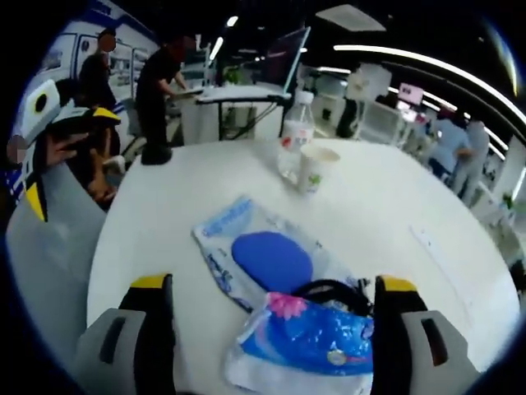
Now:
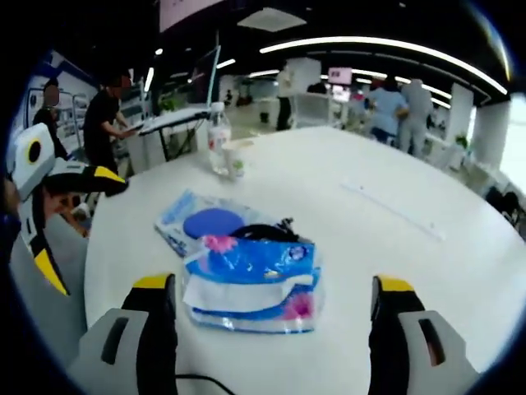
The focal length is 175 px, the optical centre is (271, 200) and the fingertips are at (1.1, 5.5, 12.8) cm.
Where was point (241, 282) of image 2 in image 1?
[302, 367]
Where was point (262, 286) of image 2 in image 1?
[326, 378]
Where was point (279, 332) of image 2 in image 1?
out of view
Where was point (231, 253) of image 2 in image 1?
[296, 321]
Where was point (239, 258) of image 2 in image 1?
[304, 330]
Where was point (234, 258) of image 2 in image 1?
[299, 329]
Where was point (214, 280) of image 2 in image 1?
[271, 361]
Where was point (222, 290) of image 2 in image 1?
[277, 374]
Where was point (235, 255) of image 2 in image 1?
[301, 325]
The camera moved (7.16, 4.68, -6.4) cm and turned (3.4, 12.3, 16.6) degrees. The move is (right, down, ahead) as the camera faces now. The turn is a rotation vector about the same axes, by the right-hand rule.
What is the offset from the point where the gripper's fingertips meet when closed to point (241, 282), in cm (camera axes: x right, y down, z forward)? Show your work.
In image 1: (302, 367)
Lens distortion: too large to triangulate
Estimated depth ≈ 14.7 cm
Right of the camera ≈ -2.8 cm
Down from the camera ≈ 7.5 cm
Offset = (right, down, depth) - fingertips = (-2.8, 7.5, 14.7) - (1.1, 5.5, 12.8) = (-3.9, 2.0, 1.9) cm
If I closed now, would that point be between the fingertips? no
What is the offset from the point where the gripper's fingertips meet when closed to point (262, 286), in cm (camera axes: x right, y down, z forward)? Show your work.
In image 1: (326, 378)
Lens distortion: too large to triangulate
Estimated depth ≈ 13.9 cm
Right of the camera ≈ -0.7 cm
Down from the camera ≈ 7.5 cm
Offset = (right, down, depth) - fingertips = (-0.7, 7.5, 13.9) - (1.1, 5.5, 12.8) = (-1.8, 2.0, 1.1) cm
If I closed now, would that point be between the fingertips? no
